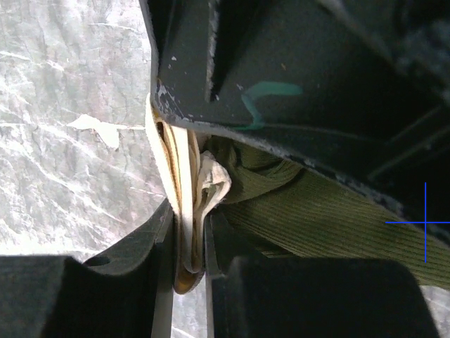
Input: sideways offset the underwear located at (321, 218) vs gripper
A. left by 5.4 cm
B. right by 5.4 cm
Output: B
